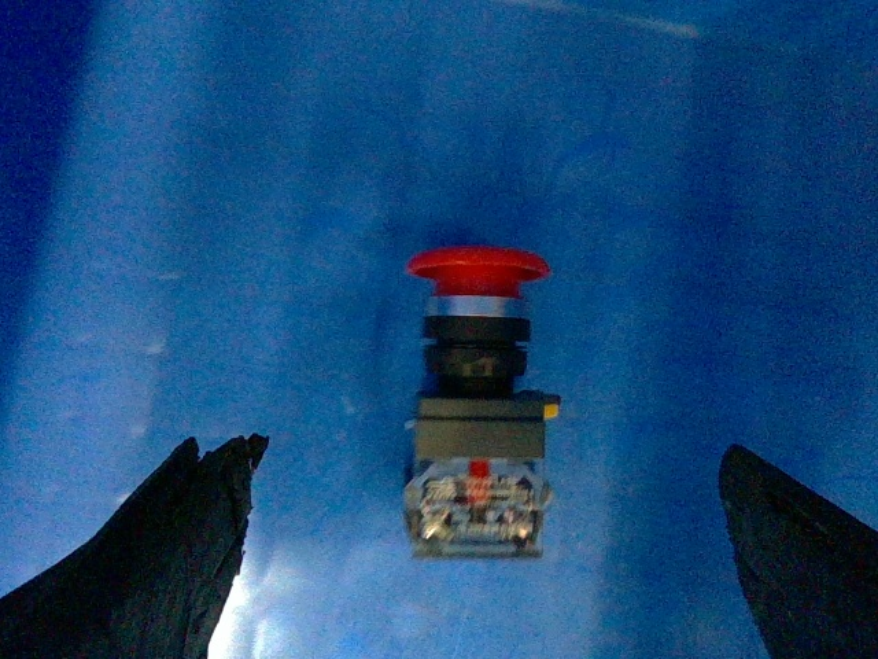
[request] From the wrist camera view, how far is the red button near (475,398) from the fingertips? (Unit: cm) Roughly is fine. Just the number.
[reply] 5
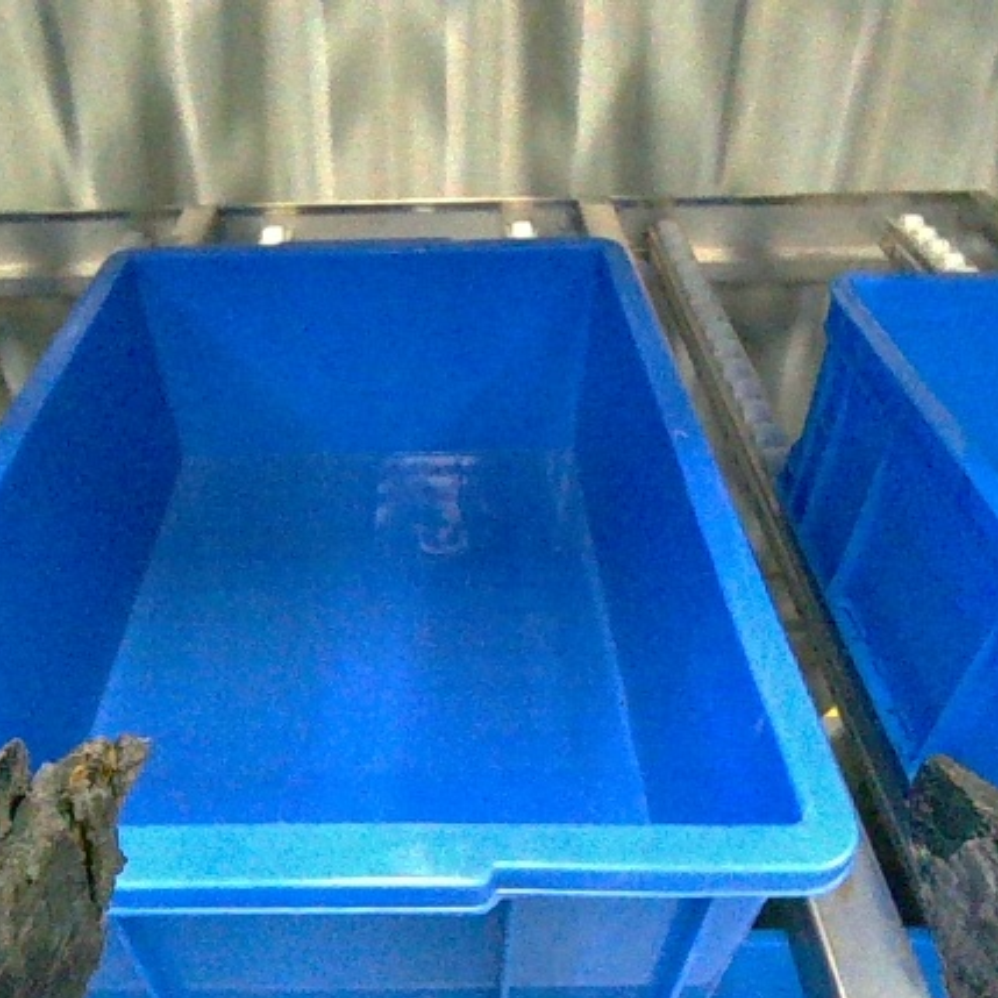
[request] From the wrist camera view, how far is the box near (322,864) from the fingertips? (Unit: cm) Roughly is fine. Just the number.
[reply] 20
